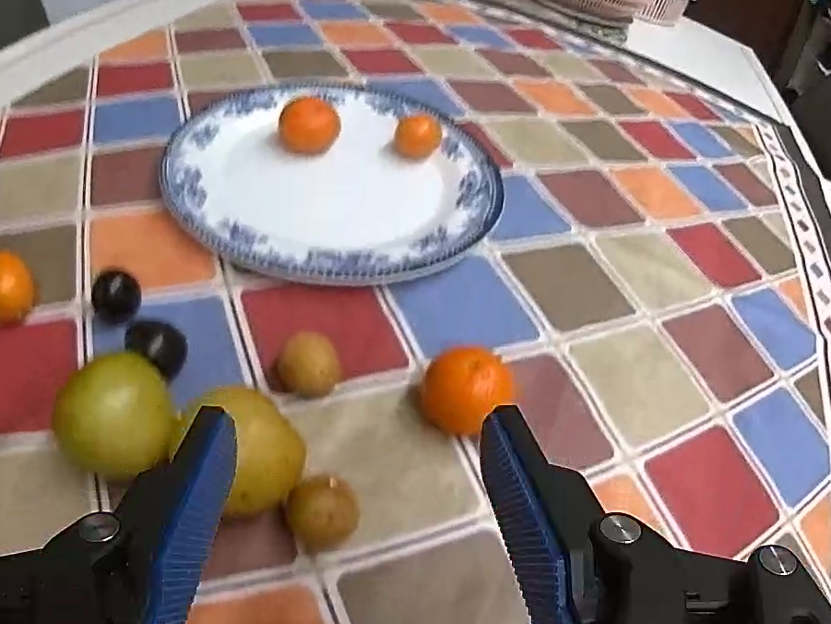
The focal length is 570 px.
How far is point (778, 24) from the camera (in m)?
1.727
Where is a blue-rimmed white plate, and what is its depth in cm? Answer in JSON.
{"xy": [347, 215], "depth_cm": 33.4}
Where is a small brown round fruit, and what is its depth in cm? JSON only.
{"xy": [321, 510], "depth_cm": 18.5}
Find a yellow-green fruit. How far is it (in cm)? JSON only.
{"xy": [111, 411], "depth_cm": 18.0}
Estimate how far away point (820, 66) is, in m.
1.453
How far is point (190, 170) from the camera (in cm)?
33.8
